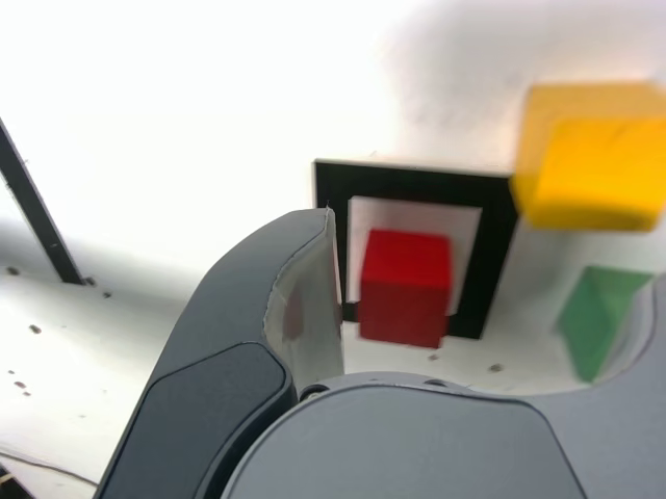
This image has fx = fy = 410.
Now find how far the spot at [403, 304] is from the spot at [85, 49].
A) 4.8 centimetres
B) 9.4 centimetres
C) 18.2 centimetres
C) 18.2 centimetres
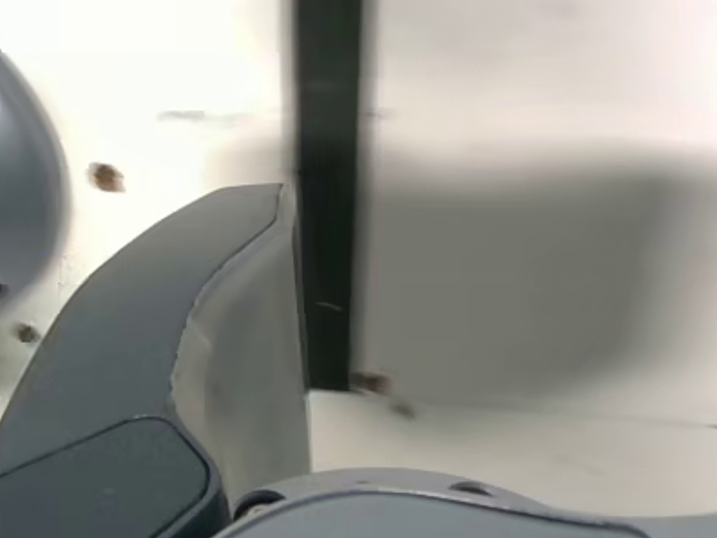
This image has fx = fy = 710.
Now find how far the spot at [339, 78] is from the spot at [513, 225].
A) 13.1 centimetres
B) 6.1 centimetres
B) 6.1 centimetres
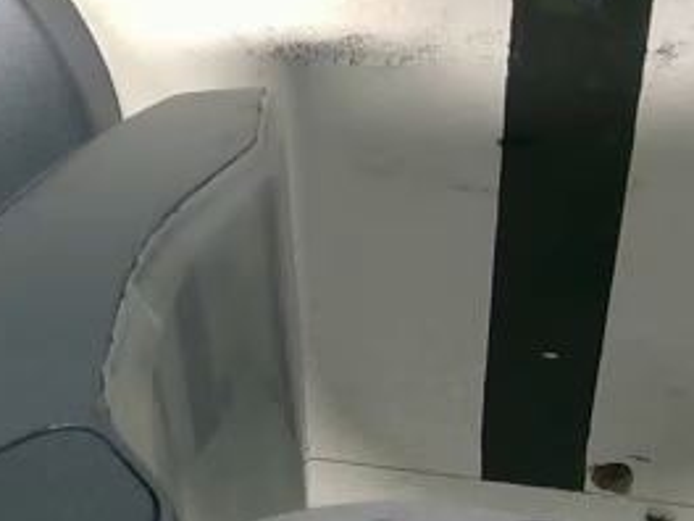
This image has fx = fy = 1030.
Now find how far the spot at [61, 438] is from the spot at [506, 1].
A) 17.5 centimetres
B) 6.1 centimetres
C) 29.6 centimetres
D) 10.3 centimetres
D) 10.3 centimetres
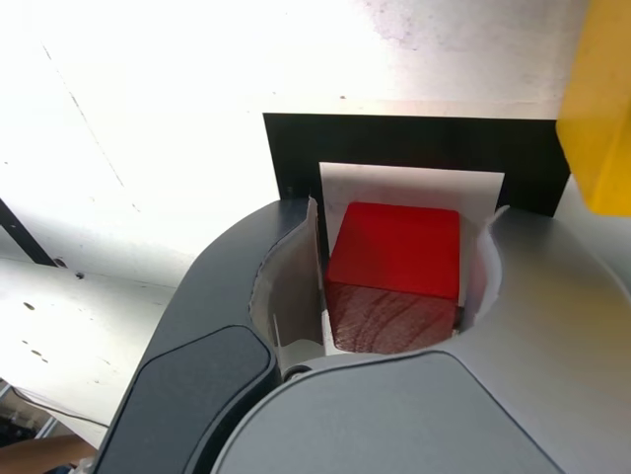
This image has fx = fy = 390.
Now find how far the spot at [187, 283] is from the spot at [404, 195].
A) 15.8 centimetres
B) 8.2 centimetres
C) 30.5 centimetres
B) 8.2 centimetres
